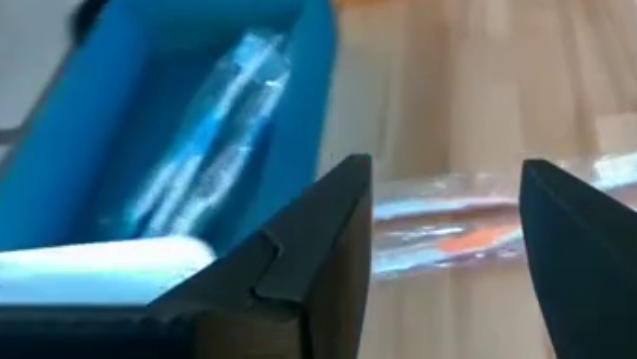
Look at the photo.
(1) How far in front of the tool tip does the blue bin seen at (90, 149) sit along the gripper's pointing direction, ignoring sideways offset?
Solution: The blue bin: 29.8 centimetres.
(2) Relative to where the hand is now, is the blue bin left or right?
Solution: left
